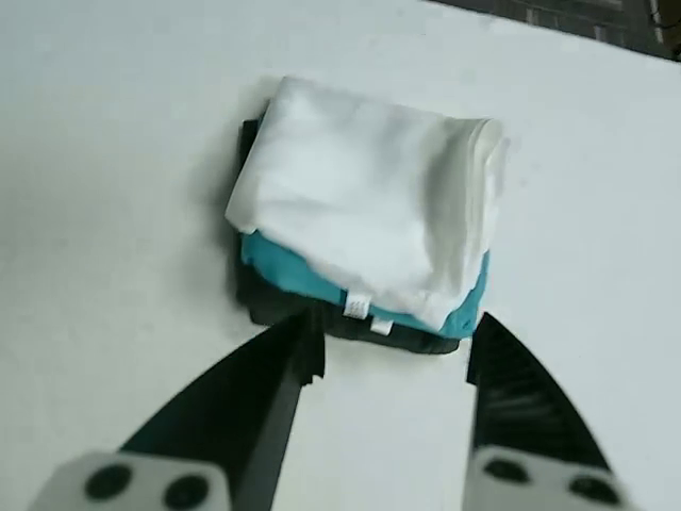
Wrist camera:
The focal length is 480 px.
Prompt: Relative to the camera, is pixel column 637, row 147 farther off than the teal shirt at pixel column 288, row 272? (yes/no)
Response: yes

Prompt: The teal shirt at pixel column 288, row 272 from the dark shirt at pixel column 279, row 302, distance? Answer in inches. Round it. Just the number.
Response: 1

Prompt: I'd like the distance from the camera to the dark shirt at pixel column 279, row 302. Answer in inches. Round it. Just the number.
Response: 12

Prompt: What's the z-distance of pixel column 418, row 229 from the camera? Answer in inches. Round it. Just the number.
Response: 12

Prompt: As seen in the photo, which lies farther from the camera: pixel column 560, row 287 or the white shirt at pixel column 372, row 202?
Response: pixel column 560, row 287

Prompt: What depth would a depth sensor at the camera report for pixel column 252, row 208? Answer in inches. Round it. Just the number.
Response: 11

